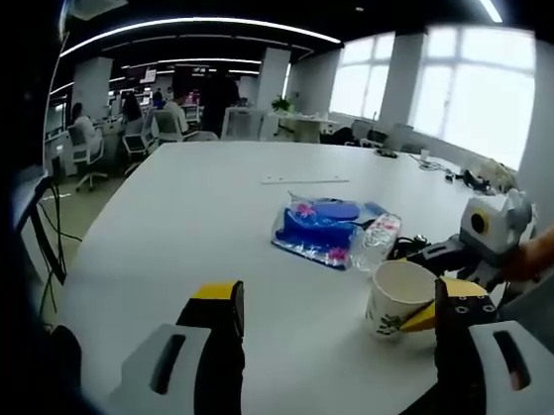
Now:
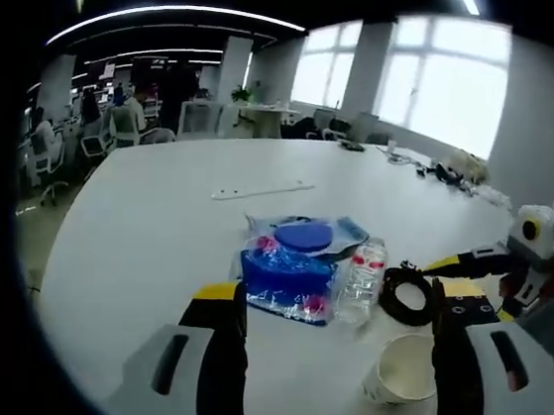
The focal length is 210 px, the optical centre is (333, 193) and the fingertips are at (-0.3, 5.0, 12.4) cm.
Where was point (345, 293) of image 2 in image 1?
[363, 247]
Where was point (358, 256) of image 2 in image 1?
[377, 221]
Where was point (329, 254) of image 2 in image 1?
[354, 222]
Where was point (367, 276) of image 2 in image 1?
[382, 234]
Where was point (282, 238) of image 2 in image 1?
[318, 210]
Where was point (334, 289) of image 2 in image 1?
[354, 242]
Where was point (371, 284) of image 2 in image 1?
[385, 239]
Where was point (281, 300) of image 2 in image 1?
[311, 248]
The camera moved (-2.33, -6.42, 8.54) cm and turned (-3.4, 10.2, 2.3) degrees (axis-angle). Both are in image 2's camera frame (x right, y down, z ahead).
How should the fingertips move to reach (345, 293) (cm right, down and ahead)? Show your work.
In image 1: (363, 247)
Lens distortion: too large to triangulate
Depth by eye ≈ 23.6 cm
Right of the camera ≈ 1.5 cm
Down from the camera ≈ 12.2 cm
From the fingertips = (right, down, depth) - fingertips = (1.5, 12.2, 23.6) - (-0.3, 5.0, 12.4) = (1.8, 7.2, 11.2) cm
Between the fingers? no
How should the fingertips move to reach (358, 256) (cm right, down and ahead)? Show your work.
In image 1: (377, 221)
Lens distortion: small
Corrected for the turn = (377, 221) rotated by (3.4, -10.2, -2.3) degrees = (340, 207)
Shift in y = 207 - 256 = -49 px
Pixels from centre = 207 - 193 = 14 px
Depth = (focal length * move down - pixels from centre * move ahead) / shift = (210 * (-6.42) - 14 * 8.54) / (-49) = (-1348.2 - 119.56) / (-49) = -1467.76 / (-49) = 30.0 cm
Right of the camera ≈ 3.7 cm
Down from the camera ≈ 9.2 cm
From the fingertips = (right, down, depth) - fingertips = (3.7, 9.2, 30.0) - (-0.3, 5.0, 12.4) = (4.0, 4.2, 17.6) cm
Between the fingers? no
